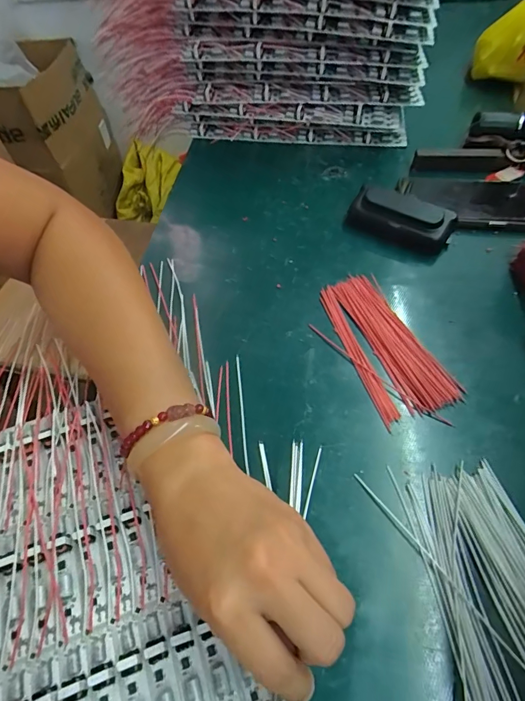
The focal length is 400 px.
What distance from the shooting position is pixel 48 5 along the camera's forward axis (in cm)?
108.9

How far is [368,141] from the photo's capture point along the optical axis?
52.8cm

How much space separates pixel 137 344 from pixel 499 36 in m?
0.660

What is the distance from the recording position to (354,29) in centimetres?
44.5

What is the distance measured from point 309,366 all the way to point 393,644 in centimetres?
19.3

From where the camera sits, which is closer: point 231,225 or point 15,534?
point 15,534

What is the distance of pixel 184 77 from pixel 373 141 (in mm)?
262

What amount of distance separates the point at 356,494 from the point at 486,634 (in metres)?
0.102

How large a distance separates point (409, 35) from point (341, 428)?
0.439 meters

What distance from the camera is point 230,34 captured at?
476mm

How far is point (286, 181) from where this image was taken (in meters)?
0.492

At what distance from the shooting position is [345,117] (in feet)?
1.690

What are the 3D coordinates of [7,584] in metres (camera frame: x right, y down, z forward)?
(-0.158, 0.145, 0.246)

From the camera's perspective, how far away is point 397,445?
298mm

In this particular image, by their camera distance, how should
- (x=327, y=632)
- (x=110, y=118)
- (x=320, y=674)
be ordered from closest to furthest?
1. (x=327, y=632)
2. (x=320, y=674)
3. (x=110, y=118)

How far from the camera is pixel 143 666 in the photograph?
22.3 centimetres

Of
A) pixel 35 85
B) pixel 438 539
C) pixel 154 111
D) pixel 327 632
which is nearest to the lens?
pixel 327 632

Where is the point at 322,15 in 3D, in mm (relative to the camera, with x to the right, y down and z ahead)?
(66, -369, 439)

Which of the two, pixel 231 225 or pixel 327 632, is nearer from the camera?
pixel 327 632

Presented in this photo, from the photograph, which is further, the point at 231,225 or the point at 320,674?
the point at 231,225

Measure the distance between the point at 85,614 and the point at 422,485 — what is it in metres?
0.231

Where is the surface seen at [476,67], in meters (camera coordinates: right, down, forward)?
(0.318, -0.420, 0.592)

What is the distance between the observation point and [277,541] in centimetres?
19.2
